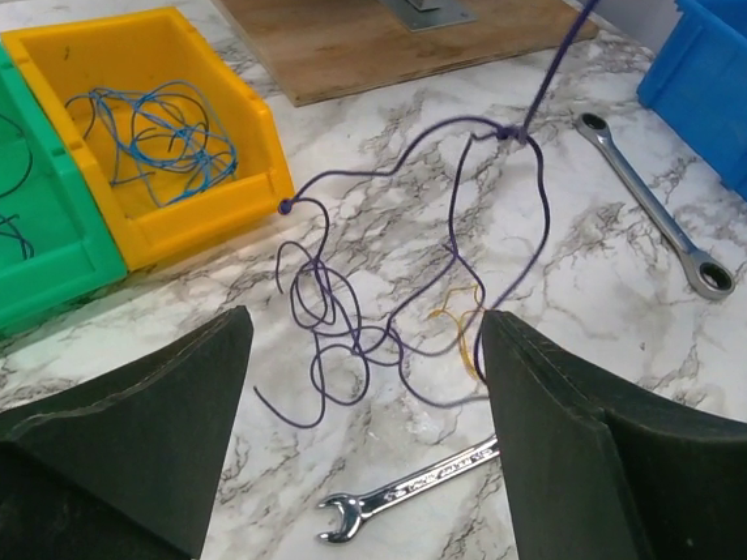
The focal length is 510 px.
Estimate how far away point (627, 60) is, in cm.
64.8
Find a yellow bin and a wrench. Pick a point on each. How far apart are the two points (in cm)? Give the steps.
Yellow bin: at (133, 51), depth ≈ 38.5 cm
Wrench: at (708, 277), depth ≈ 43.8 cm
Gap in the image plane ≈ 50.1 cm
Depth gap = 43.8 - 38.5 = 5.3 cm
Distance = sqrt(gap in the image plane^2 + depth gap^2) = sqrt(50.1^2 + 5.3^2) = 50.4 cm
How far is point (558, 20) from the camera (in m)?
0.654
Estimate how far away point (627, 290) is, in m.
0.411
